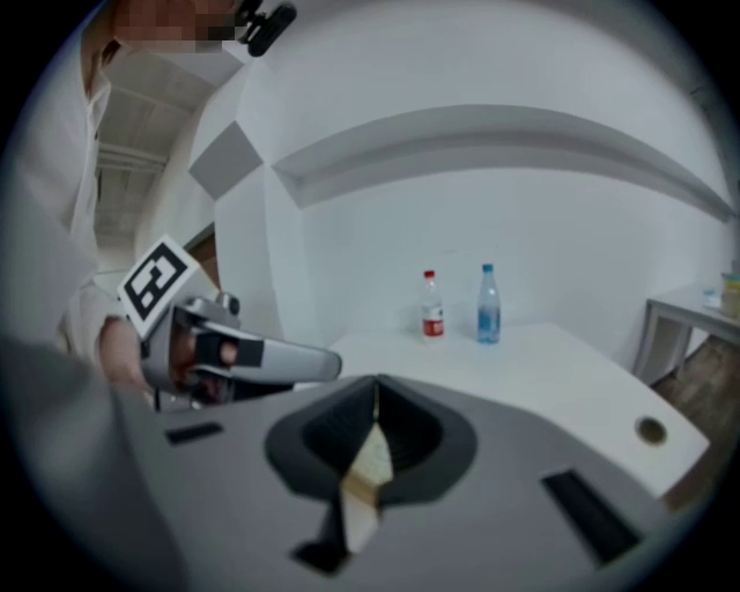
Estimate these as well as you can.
Relative to the camera, is the spot at pixel [390, 135] nearer than the spot at pixel [324, 190]? Answer yes or no. Answer: yes
So how far is the spot at pixel [286, 369] from the spot at pixel [384, 214]? A rough figure will do. Answer in a sentence. Answer: The straight-line distance between the spot at pixel [286, 369] and the spot at pixel [384, 214] is 598 mm.
Compute the depth of the spot at pixel [286, 369] in camera coordinates. A rough figure will do. Answer in a sentence. Answer: The depth at the spot at pixel [286, 369] is 106 mm.
Compute the depth of the spot at pixel [391, 356] in camera coordinates. A rough figure will do. Answer in a sentence. Answer: The spot at pixel [391, 356] has a depth from the camera of 477 mm.
distance from camera to the spot at pixel [384, 214]? A rough figure will do. Answer in a sentence. Answer: The camera sees the spot at pixel [384, 214] at a depth of 592 mm.
Range to the spot at pixel [384, 250]? A rough figure will do. Answer in a sentence. Answer: Seen from the camera, the spot at pixel [384, 250] lies at a depth of 616 mm.
